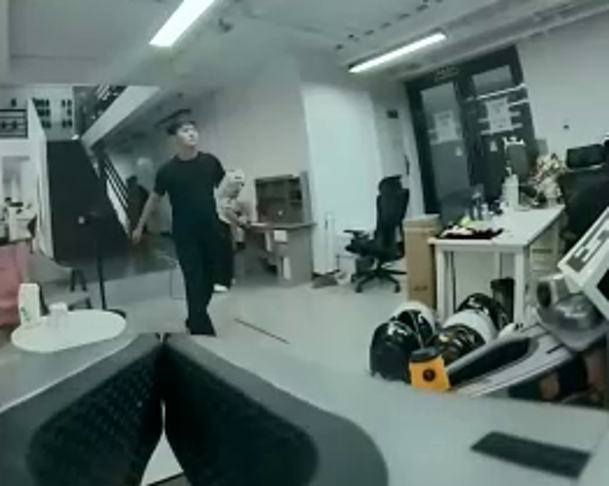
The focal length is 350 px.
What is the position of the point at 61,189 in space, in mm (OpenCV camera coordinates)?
(-3703, -718, 4550)

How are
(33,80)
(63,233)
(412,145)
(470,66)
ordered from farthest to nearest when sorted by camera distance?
1. (412,145)
2. (470,66)
3. (63,233)
4. (33,80)

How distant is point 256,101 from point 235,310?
105.92 inches

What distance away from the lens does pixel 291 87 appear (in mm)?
4153

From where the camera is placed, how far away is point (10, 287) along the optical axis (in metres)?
2.52

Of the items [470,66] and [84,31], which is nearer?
[84,31]

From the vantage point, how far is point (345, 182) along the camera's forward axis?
15.517ft

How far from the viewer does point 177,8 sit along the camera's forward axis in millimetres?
1913

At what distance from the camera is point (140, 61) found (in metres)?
3.49

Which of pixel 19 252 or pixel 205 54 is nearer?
pixel 19 252

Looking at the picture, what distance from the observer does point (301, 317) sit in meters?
3.47

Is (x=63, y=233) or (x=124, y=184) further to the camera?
(x=124, y=184)

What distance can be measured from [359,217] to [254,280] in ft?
5.26

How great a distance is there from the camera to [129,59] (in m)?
3.38

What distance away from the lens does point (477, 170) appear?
555.3 centimetres

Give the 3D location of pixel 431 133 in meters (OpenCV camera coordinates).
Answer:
(2.078, -1.634, 5.730)

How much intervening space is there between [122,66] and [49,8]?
1435 millimetres

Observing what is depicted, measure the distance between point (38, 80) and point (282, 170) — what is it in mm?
3203

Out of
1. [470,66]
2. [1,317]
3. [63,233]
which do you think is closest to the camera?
[1,317]

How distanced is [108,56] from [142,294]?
2.86 metres

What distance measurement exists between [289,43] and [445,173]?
329.3cm

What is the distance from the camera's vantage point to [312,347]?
9.260 ft

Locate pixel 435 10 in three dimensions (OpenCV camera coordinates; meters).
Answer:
(1.659, -2.444, 3.614)
